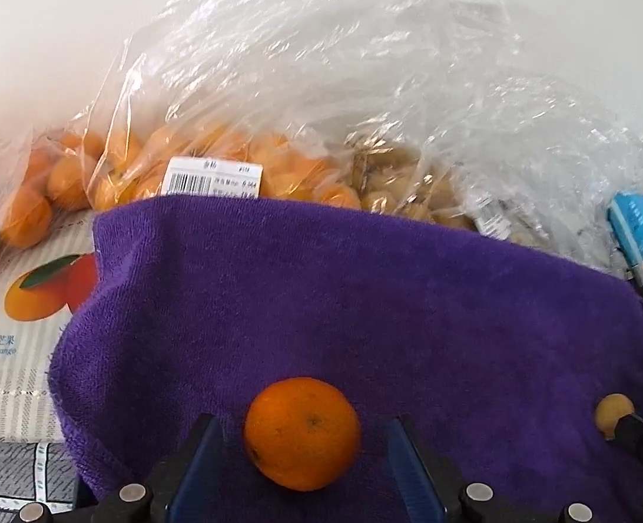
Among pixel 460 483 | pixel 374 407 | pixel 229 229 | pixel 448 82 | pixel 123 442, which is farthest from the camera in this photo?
pixel 448 82

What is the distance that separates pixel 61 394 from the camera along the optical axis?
89 millimetres

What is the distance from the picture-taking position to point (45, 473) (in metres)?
0.094

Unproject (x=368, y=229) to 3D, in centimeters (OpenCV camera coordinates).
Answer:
(2.3, -1.6, 17.9)

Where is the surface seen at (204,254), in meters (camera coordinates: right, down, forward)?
(-0.053, -0.004, 0.161)

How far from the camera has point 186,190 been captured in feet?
0.605

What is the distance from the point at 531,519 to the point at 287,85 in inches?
9.45

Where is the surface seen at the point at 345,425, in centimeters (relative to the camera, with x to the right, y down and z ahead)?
(0.9, 5.5, 11.3)

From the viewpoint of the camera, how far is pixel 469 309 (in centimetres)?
19.4

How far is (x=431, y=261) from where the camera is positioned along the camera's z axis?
0.618 feet

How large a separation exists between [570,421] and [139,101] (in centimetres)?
31.1

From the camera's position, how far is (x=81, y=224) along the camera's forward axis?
19.9 cm

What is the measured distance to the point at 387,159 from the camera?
0.229 m

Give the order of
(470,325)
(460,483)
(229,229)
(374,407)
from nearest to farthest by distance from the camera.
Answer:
1. (460,483)
2. (374,407)
3. (229,229)
4. (470,325)

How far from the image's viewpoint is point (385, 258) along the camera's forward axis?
184 millimetres

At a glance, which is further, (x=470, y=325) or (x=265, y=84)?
(x=265, y=84)

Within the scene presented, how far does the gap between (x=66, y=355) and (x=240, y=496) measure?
3.24 inches

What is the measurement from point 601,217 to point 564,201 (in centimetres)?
5.9

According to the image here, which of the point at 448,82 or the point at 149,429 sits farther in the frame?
the point at 448,82

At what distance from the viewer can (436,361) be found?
167 mm

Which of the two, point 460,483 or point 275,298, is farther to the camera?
point 275,298

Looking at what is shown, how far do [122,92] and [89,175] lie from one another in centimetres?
5.6

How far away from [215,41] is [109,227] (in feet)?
0.419
